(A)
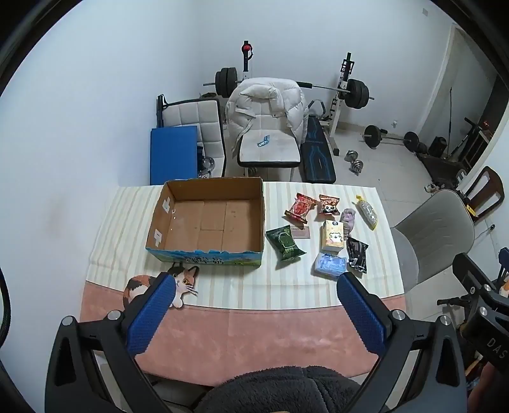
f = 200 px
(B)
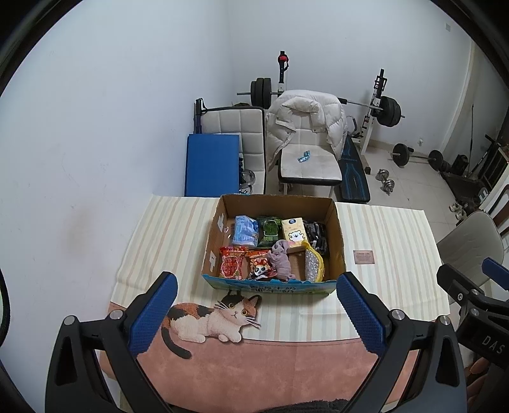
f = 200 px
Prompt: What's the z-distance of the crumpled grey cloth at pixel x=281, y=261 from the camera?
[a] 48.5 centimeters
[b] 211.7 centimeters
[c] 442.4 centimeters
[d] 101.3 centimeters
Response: a

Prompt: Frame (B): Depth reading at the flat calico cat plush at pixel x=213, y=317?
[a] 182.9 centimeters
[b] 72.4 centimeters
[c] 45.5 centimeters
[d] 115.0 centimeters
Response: c

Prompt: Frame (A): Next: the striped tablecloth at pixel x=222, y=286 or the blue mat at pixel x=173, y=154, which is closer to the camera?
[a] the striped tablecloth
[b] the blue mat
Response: a

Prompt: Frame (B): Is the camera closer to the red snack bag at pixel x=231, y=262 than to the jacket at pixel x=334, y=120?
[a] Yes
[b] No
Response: a

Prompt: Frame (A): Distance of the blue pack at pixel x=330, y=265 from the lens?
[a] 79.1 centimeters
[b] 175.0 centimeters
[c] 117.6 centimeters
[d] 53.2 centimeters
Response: d

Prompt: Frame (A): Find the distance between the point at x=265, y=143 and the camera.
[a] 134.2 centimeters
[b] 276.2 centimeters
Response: a

